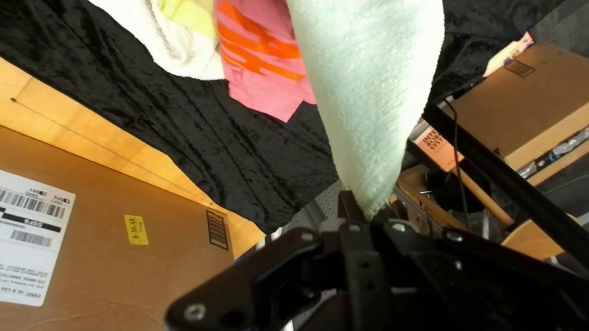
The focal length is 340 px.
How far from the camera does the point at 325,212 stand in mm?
1408

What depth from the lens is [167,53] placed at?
1.265 feet

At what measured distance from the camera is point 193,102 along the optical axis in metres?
0.47

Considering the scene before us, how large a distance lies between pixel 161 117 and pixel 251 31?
0.19 m

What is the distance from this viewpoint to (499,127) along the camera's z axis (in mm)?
905

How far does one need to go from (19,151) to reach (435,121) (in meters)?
0.56

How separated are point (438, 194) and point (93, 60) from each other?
1.73 m

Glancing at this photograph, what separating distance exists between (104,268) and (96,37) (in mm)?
264

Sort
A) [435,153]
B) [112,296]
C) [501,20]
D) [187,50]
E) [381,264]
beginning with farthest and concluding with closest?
[435,153]
[501,20]
[187,50]
[112,296]
[381,264]

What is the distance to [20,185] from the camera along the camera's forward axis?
379 mm

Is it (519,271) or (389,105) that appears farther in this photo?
(389,105)

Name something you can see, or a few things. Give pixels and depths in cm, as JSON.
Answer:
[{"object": "white cloth", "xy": [193, 55], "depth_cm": 41.0}]

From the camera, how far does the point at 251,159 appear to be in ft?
1.83

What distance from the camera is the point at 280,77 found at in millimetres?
392

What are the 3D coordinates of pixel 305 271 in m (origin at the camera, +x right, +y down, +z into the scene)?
(0.003, 0.037, 0.119)

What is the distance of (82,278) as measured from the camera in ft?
1.15

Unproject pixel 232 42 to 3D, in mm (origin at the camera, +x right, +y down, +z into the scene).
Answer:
(-68, -134, 362)

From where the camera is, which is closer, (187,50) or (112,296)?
(112,296)
